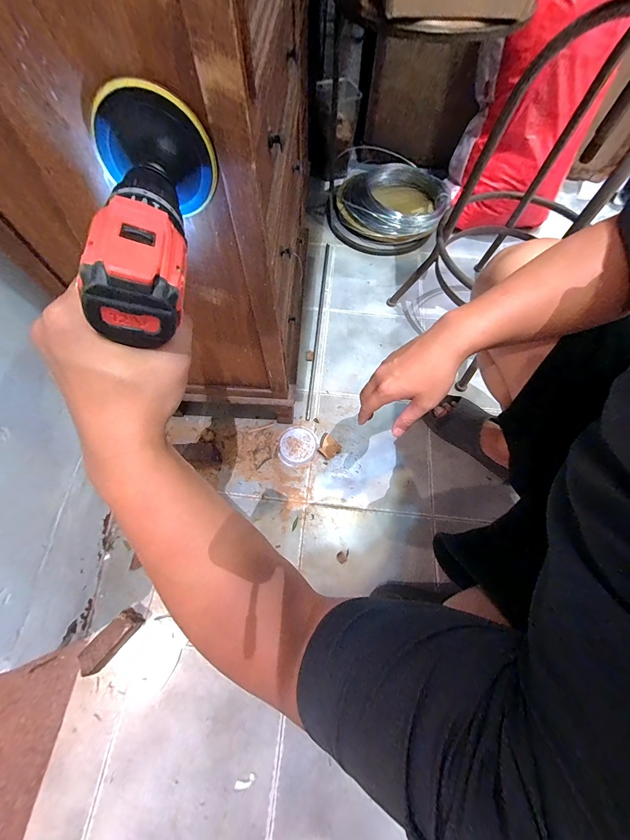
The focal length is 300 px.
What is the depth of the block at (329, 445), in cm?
75.1
